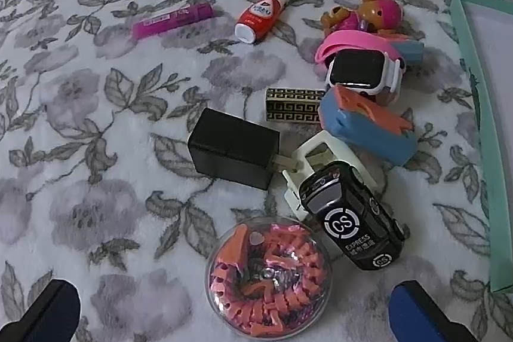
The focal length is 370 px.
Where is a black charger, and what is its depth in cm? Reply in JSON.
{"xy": [234, 147], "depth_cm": 22.1}
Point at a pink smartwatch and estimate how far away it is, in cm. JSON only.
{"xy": [362, 67], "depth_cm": 22.9}
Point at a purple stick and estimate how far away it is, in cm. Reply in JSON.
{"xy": [174, 20], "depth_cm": 33.4}
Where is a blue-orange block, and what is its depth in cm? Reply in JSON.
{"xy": [368, 124], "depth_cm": 21.2}
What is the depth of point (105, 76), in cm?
31.9
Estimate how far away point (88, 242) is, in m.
0.245
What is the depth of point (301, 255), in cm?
19.9
